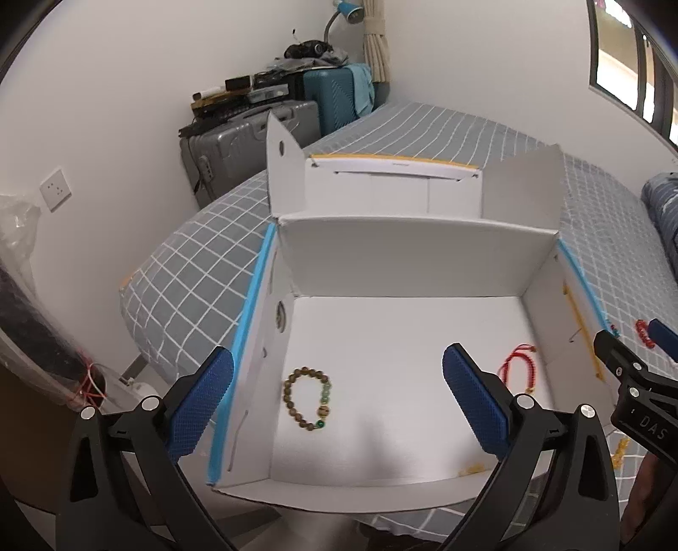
### camera to pixel [293, 157] distance pls
Measure in cm.
33.7 cm.

### Tell me whether pixel [265, 249] is closer to the camera than pixel [294, 238].
Yes.

### Quick one: pixel [402, 432] nearer the lens than pixel [344, 319]?
Yes.

